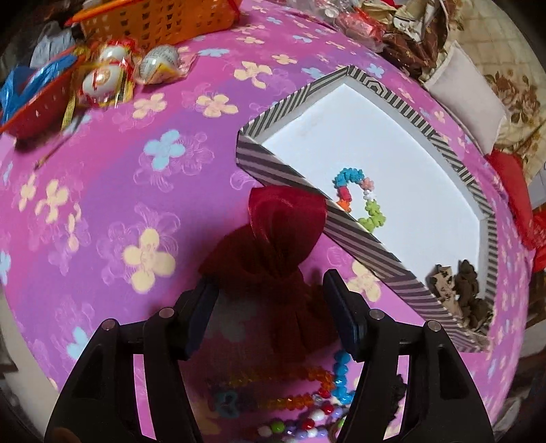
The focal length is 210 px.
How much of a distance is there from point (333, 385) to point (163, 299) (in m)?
0.13

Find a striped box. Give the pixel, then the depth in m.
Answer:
(282, 173), 0.128 m

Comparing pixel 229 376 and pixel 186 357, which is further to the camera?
pixel 229 376

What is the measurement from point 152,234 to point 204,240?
0.122 feet

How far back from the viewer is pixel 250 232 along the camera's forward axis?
12.4cm

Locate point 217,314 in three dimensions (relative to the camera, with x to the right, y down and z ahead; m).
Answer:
(-0.032, 0.056, 0.118)

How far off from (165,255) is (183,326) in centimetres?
6.7

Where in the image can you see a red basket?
[30,111]

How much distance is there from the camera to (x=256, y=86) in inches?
7.90

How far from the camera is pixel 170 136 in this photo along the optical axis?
0.513 ft

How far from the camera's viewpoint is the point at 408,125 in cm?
22.5

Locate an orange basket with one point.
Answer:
(154, 24)

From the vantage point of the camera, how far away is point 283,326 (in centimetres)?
12.2

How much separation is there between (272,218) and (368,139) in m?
0.17

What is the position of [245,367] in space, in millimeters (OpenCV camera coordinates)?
(-15, 90, 108)

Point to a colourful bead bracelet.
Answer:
(361, 201)

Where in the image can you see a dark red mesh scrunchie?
[273, 245]

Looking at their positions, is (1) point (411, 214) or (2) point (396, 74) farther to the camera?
(2) point (396, 74)

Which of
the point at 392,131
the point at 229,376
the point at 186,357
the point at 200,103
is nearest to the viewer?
the point at 186,357

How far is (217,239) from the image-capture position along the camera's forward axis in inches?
5.32

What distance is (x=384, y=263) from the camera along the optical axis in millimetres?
125

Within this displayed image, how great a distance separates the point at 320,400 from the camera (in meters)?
0.10
